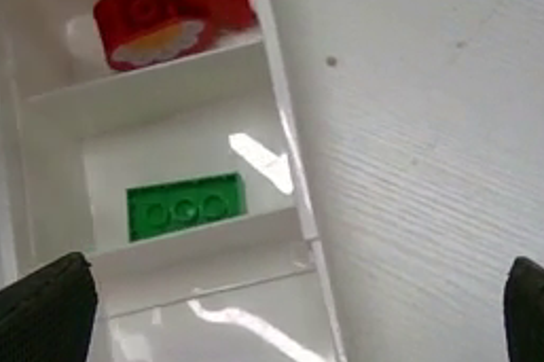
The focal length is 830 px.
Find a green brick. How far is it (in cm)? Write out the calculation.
Location: (164, 208)
Edge pixels: (128, 215), (245, 197)
Span in the image = √((245 − 128)² + (215 − 197)²) = 118 px
Real span ≈ 6.6 cm
Depth = focal length × real span / span in the image = 830 × 6.6 / 118 = 46.4 cm
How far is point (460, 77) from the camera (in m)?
0.469
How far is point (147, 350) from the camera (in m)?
0.450
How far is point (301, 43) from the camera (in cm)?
48.5
